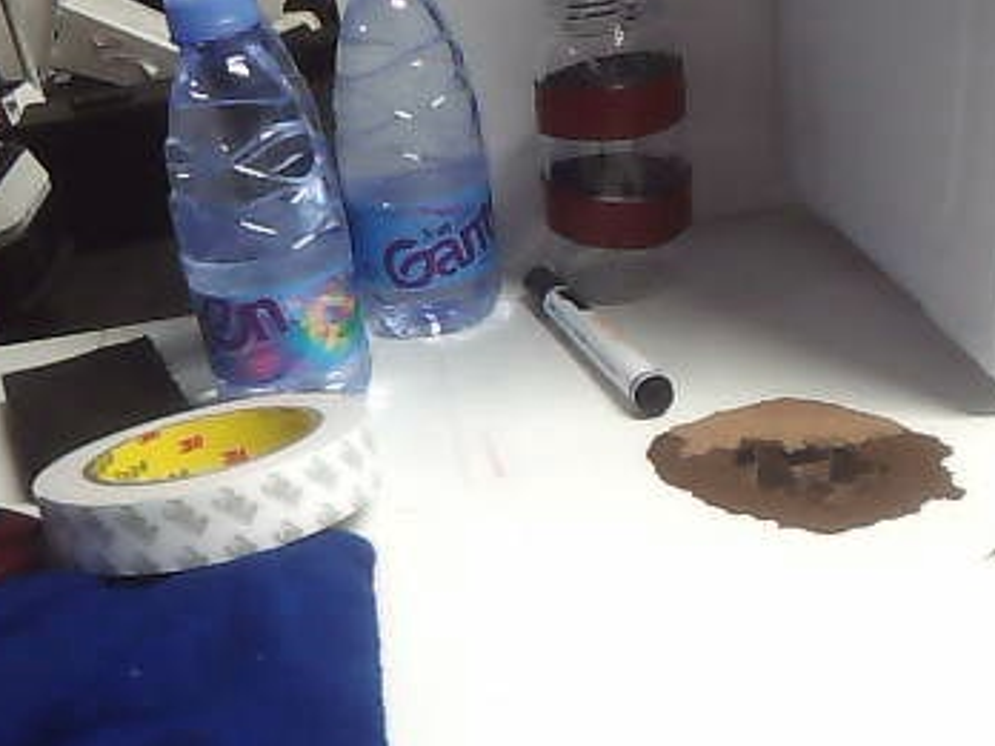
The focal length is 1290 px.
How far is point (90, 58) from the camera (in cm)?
339.9
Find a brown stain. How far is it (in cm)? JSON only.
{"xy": [796, 461], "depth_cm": 45.3}
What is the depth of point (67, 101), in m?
3.071
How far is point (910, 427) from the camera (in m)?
0.459
